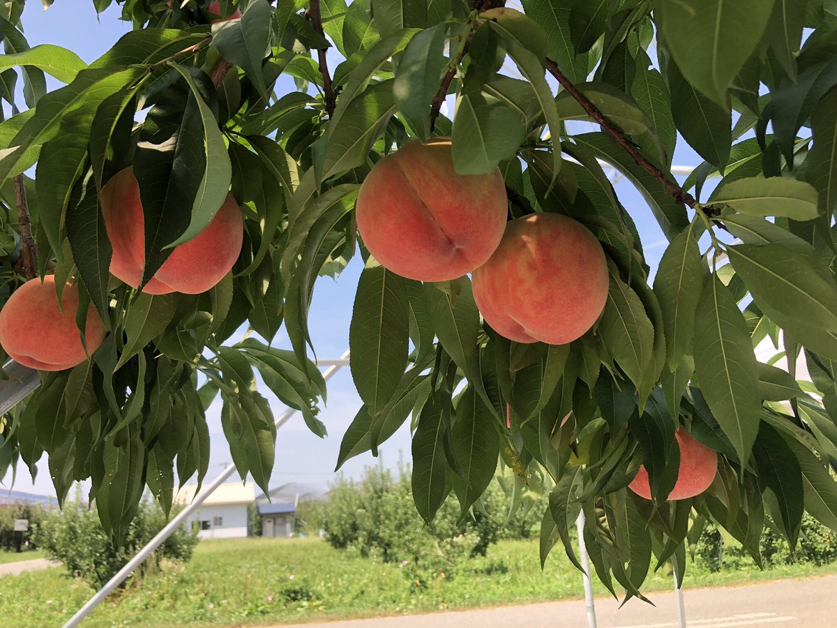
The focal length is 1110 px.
[request] Guess how far pixel column 575, row 60 is from the lens. Answer in centimetres. No need to be exact.
[reply] Approximately 78 centimetres
[request] Checking: how far is the green leaf at pixel column 171, row 166 from my camera right now? Answer in centimetres. No need to be exact.
[reply] Approximately 62 centimetres
[request] What's the straight distance from the green leaf at pixel column 171, row 166 over to the peach at pixel column 430, row 213? Answer in centimetres. No need to be exact.
[reply] Approximately 15 centimetres
[request] Need depth of the brown branch at pixel column 622, row 139 from the camera. Answer in centimetres. No need to be exact.
[reply] Approximately 67 centimetres
